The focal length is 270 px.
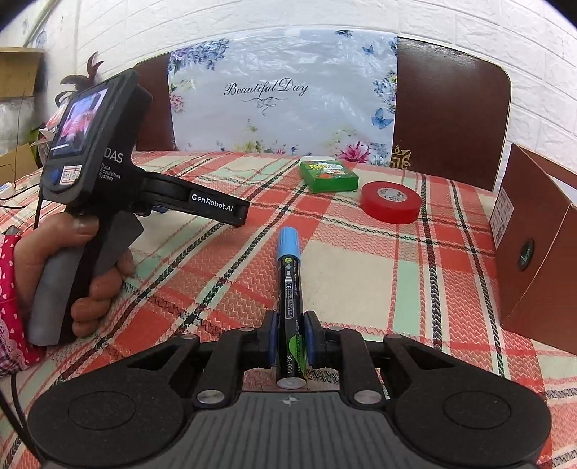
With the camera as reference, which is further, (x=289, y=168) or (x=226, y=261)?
(x=289, y=168)

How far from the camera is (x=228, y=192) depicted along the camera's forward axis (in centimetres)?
30.6

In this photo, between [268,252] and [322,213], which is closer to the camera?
[268,252]

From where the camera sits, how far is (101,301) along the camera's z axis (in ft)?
0.443

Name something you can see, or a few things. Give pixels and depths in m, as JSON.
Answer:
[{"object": "marker", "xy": [290, 307], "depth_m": 0.123}]

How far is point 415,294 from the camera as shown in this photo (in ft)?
0.566

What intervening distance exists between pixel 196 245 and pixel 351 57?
370 mm

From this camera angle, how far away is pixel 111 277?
0.468ft

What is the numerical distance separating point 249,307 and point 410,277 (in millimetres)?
119

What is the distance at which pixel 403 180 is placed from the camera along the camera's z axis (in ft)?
1.131

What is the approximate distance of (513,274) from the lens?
0.484 ft

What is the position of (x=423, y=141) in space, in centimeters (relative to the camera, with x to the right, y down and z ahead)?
(20.8, -17.9, 36.9)

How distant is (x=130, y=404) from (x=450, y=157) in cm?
47.4

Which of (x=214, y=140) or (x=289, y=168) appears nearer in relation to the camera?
(x=289, y=168)

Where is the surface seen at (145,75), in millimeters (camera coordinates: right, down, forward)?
(-346, -409, 441)

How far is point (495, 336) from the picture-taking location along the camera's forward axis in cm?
13.5

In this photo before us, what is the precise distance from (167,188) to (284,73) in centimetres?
35.1

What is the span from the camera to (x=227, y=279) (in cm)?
18.3
